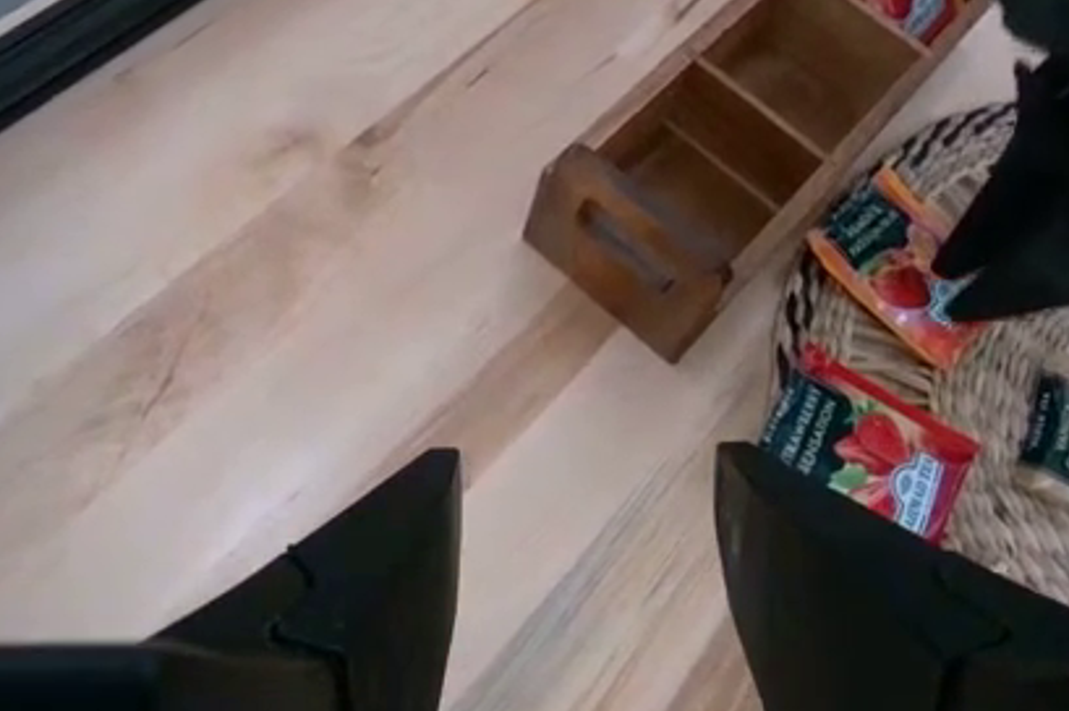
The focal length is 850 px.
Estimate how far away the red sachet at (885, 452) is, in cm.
30.8
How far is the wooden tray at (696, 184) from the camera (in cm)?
33.2
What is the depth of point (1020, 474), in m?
0.320
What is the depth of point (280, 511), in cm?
28.4
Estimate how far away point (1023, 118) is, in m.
0.292
